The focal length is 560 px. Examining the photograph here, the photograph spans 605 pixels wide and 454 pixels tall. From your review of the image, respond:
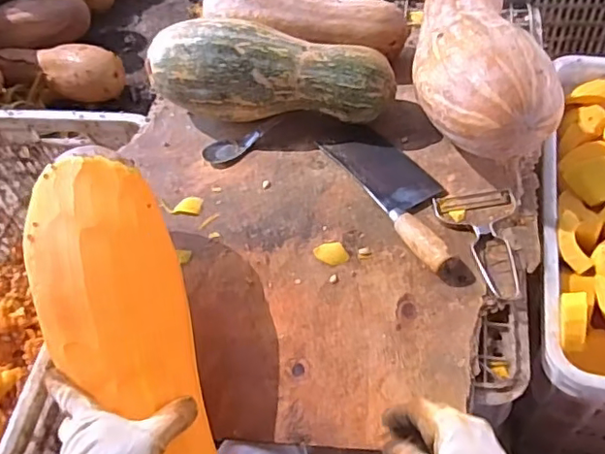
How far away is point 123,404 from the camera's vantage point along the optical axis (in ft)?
1.560

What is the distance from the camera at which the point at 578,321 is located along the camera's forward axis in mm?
549

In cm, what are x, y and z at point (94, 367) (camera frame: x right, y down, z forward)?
(-17.8, 12.0, 48.8)

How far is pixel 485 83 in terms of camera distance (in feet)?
1.880

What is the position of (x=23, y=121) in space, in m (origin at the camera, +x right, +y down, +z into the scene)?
(-0.430, -0.162, 0.885)

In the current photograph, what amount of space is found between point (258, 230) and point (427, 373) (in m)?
0.259

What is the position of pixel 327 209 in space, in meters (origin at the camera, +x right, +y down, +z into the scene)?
(0.030, -0.022, 0.680)

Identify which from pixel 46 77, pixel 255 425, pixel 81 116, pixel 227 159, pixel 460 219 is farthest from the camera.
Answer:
pixel 46 77

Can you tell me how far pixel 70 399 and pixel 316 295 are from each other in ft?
0.858

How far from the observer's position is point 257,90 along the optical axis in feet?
2.330

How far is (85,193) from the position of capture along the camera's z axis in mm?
541

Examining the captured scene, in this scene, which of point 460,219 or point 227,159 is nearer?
point 460,219

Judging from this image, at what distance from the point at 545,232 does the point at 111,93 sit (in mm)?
958

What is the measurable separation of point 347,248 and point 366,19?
0.337 metres

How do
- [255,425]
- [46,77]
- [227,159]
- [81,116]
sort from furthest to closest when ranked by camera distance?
[46,77] > [81,116] > [227,159] > [255,425]

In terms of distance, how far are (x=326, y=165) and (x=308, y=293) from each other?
18.4 centimetres

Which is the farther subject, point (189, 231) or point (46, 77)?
point (46, 77)

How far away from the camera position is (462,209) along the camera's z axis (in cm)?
65.1

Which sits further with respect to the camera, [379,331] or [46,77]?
[46,77]

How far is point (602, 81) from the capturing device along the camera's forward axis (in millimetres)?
800

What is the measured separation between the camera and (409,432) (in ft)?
1.464

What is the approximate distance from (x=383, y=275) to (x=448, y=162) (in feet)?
0.602

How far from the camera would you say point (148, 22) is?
58.59 inches
